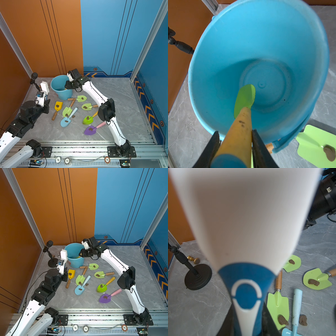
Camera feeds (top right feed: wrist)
dist point 255,65 to the light-blue bucket at 249,36 ... 7 cm
dist point 282,98 to point 241,46 ... 14 cm
dist point 182,30 to point 176,125 ... 43 cm
dist point 204,121 to point 181,5 ... 50 cm
